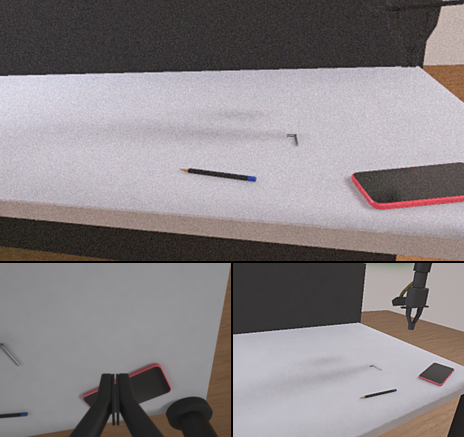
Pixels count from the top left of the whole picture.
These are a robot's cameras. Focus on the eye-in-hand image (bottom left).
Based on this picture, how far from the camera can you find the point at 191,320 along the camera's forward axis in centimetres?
20.9

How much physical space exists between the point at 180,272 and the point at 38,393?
0.30 metres

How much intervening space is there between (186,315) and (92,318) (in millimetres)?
130

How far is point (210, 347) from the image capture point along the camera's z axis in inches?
9.28

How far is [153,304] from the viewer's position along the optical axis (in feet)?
0.64

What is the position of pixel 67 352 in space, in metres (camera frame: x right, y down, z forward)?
(-0.075, 0.004, 0.228)

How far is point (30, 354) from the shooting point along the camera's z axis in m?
0.23

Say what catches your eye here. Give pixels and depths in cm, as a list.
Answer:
- hex key [8, 353]: 21.9 cm
- pencil [12, 415]: 29.2 cm
- phone [142, 385]: 26.2 cm

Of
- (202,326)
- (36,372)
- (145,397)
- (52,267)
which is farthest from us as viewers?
(145,397)

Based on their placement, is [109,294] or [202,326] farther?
[202,326]

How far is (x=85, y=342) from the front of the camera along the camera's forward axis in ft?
0.72

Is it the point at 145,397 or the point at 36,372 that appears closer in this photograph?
the point at 36,372

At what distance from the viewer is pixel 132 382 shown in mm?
257

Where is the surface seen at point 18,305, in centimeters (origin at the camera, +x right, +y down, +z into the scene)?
(-12.4, -5.7, 18.7)

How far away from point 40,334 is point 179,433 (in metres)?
2.39

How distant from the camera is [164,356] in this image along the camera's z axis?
24.1 centimetres

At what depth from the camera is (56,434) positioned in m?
1.91

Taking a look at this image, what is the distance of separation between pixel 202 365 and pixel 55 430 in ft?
1.11
